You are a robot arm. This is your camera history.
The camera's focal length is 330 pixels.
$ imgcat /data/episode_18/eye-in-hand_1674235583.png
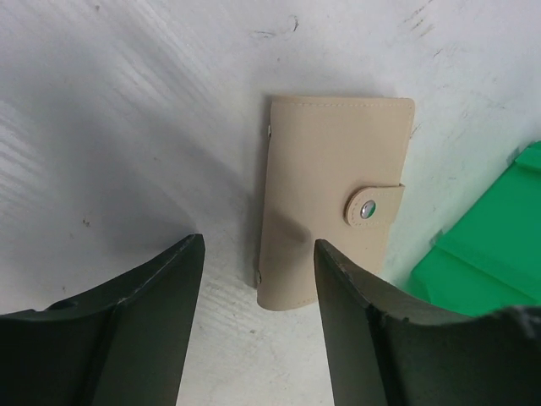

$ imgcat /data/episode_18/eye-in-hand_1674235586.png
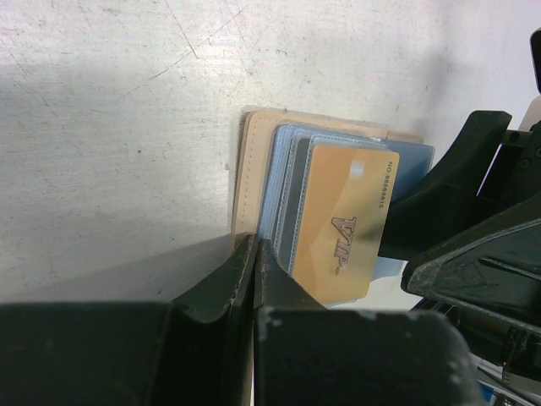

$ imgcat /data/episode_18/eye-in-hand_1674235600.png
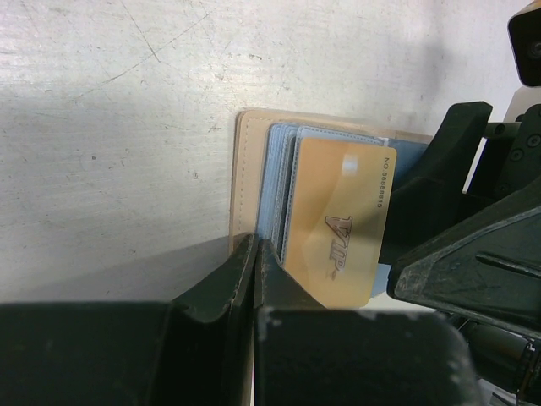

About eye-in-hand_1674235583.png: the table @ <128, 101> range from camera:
12.0 centimeters
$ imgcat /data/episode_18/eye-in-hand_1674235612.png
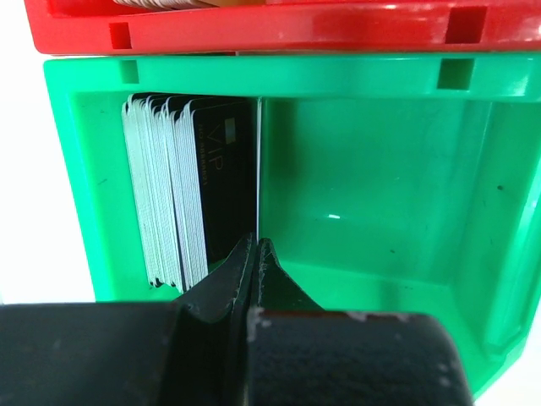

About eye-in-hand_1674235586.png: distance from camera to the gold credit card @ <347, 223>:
17.0 centimeters
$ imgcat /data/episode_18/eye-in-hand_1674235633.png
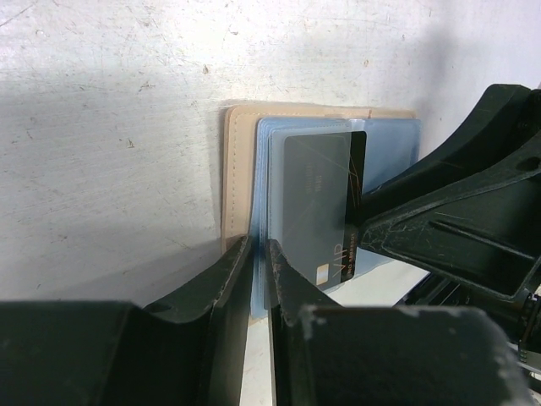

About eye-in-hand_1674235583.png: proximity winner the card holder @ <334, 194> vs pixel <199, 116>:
pixel <199, 116>
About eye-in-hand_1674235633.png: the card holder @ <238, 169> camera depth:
13.9 centimeters
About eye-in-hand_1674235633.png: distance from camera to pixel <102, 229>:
11.1 centimeters
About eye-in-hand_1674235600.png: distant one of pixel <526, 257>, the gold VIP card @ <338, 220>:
the gold VIP card @ <338, 220>
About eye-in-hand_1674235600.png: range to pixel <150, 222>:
12.1 centimeters
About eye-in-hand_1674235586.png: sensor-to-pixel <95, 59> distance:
9.6 centimeters
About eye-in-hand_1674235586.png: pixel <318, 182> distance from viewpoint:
15.4 centimeters
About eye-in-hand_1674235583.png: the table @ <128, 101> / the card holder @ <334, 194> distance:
9.5 centimeters
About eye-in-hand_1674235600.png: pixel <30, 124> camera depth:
9.2 centimeters
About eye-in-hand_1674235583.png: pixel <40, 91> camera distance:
10.7 centimeters
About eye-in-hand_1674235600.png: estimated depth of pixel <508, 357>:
35.4 centimeters
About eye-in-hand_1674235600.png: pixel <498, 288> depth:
12.8 centimeters
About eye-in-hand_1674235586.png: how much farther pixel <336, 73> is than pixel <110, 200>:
6.2 centimeters
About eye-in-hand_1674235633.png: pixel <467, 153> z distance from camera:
17.9 centimeters
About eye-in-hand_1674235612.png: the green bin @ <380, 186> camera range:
16.6 centimeters
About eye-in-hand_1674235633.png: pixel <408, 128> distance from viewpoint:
21.8 centimeters
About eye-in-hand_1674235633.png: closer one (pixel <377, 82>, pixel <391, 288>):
pixel <377, 82>
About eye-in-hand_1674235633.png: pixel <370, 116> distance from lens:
19.8 centimeters
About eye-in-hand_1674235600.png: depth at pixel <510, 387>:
35.5 centimeters
